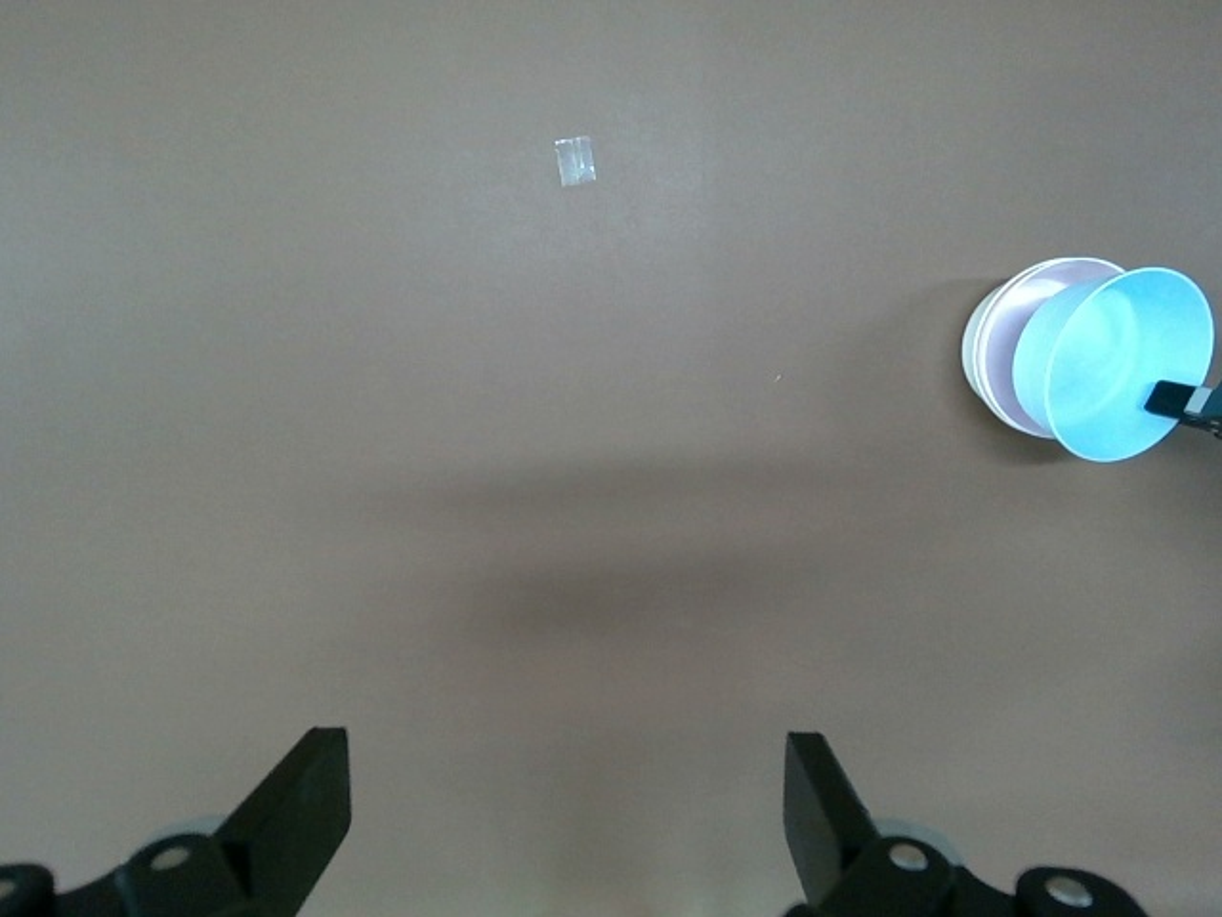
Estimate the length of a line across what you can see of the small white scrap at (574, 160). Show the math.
Physical size ≈ 3.2 cm
Opposite edges: (571, 138), (579, 185)
Size in the image = √((579 − 571)² + (185 − 138)²) = 48 px
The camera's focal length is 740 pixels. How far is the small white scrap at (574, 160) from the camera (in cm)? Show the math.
Distance from the camera = focal length × physical size / size in the image = 740 × 3.2 / 48 = 49.3 cm
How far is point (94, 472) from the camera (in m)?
0.558
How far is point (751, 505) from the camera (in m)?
0.564
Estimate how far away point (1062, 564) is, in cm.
57.4
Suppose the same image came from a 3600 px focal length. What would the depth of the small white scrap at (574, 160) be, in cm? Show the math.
Distance from the camera = focal length × physical size / size in the image = 3600 × 3.2 / 48 = 240.0 cm
